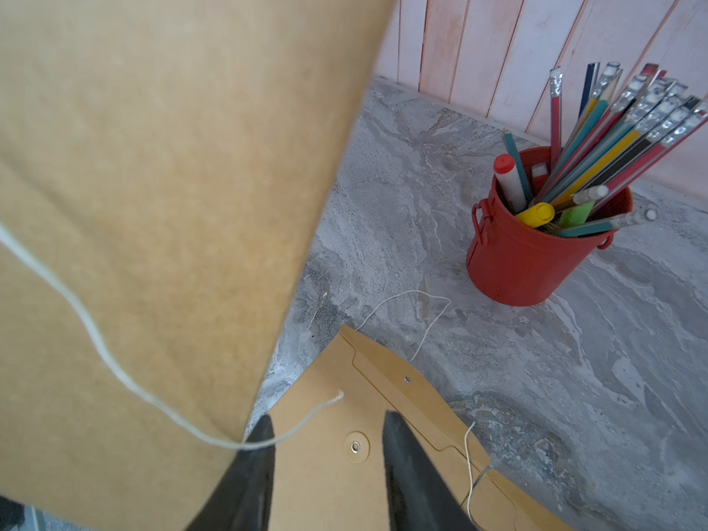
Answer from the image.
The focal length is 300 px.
> How far do the fingertips need to slide left or right to match up with the marker at <536, 216>, in inches? Tell me briefly.
Close to 6.0 in to the right.
> How far are the pincers' tips from the red pencil cup, in inches? Tell me briefly.
roughly 9.5 in
> What's the remaining forward stroke to the marker at <536, 216>, in inches? Tell me briefly.
6.0 in or so.
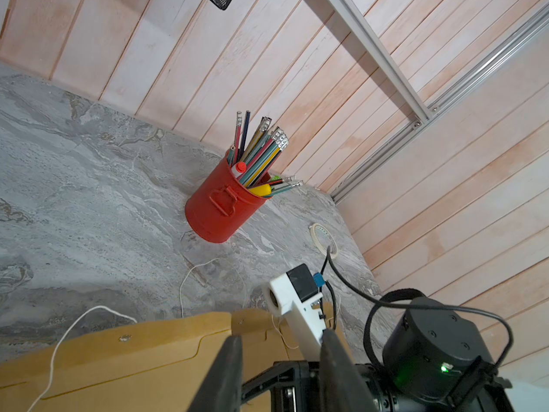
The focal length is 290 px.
> How far do the fingertips need to slide left or right to match up with the red pencil cup, in inches? Tell me briefly.
Close to 3.4 in to the left.
> What's the remaining forward stroke to the red pencil cup, in inches? Tell me briefly.
11.7 in or so.
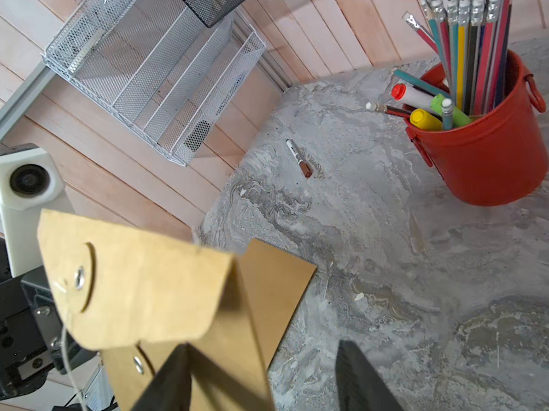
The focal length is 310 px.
> How far do the fingertips need to slide left or right to match up with the red bucket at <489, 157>, in inches? Tell me briefly.
Close to 7.8 in to the right.
> What's the remaining forward stroke to the red bucket, in inches? Tell me briefly.
7.8 in or so.
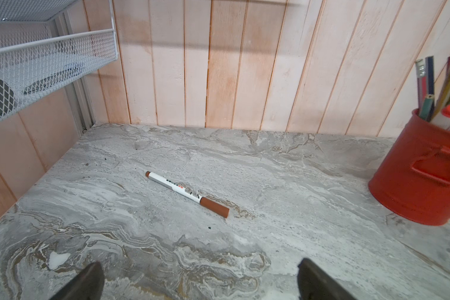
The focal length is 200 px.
> How far do the fingertips need to slide left or right to match up with the red plastic pencil cup, in inches? Tell me briefly.
Close to 10.6 in to the right.
> What's the remaining forward stroke to the red plastic pencil cup, in inches? Tell me briefly.
5.3 in or so.
